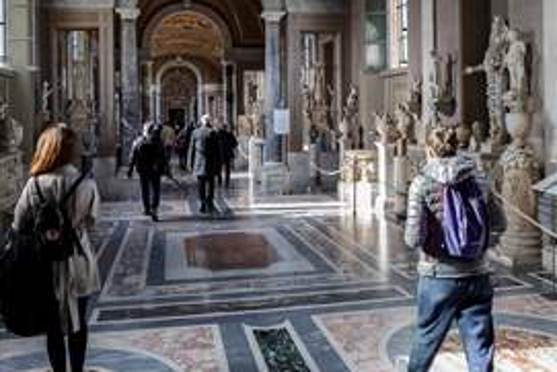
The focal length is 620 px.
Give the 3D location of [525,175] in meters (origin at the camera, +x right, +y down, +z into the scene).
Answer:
(3.20, -0.15, 8.07)

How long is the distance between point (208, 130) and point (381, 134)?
3.57 meters

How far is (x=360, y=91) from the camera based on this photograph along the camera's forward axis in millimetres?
16505

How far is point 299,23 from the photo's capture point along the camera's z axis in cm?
1672

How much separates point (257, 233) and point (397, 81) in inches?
271

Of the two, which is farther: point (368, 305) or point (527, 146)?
point (527, 146)

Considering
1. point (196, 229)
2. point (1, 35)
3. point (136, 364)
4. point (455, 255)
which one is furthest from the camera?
point (1, 35)

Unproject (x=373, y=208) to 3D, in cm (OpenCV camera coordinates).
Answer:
(186, 41, 1229)

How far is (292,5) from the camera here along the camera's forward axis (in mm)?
16510

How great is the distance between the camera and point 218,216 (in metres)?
11.9

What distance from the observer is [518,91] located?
26.9 ft

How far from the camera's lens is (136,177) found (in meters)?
16.6

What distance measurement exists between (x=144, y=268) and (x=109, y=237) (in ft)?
7.60

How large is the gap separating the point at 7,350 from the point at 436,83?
8.77 metres

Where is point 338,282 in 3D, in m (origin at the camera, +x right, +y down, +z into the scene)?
(0.68, 1.06, 7.19)

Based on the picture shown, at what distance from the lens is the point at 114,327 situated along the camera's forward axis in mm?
5850

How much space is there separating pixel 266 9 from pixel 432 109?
6.79 m

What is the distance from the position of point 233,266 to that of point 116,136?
921 cm

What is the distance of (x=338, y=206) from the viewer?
43.3 feet

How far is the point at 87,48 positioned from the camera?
16.0 meters

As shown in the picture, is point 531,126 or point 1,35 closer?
point 531,126

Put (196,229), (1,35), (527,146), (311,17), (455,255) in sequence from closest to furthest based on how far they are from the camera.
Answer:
(455,255) → (527,146) → (196,229) → (1,35) → (311,17)

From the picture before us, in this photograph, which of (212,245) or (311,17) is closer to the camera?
(212,245)
